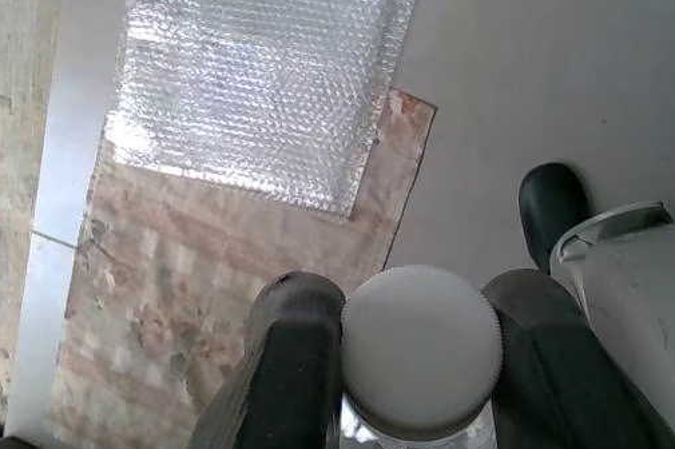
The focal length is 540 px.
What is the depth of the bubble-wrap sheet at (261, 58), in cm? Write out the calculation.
Physical span ≈ 31.2 cm
Endpoints: (126, 27), (386, 87)
Span in pixels = √((386 - 126)² + (87 - 27)²) = 267 px
Depth = focal length × physical span / span in pixels = 540 × 31.2 / 267 = 63.1 cm
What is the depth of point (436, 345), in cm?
8.3
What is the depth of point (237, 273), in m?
0.692
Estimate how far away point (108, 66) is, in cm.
64.2
